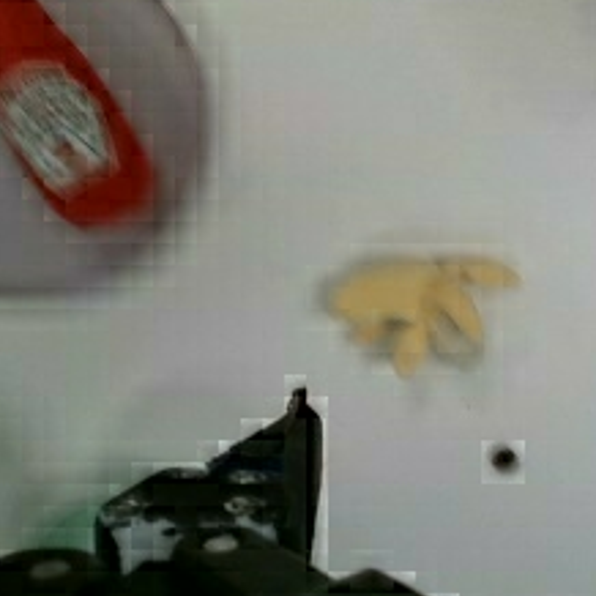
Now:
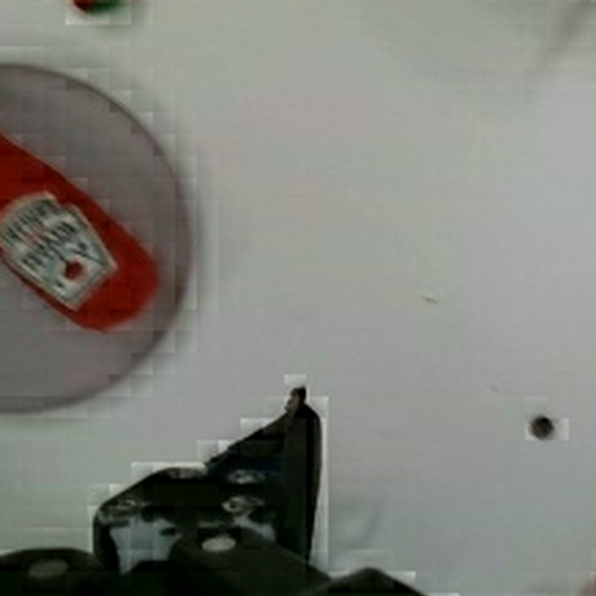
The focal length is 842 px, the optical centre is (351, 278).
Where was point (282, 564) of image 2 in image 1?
on the gripper
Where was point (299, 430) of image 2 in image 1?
on the gripper
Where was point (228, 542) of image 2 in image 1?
on the gripper
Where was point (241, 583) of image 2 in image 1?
on the gripper
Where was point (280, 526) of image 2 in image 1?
on the gripper
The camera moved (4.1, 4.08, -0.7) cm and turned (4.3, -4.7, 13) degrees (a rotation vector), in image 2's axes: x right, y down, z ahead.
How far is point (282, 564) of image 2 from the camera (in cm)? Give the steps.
Match in image 1: it moves with the camera, so can't triangulate
Estimated depth ≈ 9.7 cm
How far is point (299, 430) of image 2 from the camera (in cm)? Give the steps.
Match in image 1: it moves with the camera, so can't triangulate
Estimated depth ≈ 14.0 cm
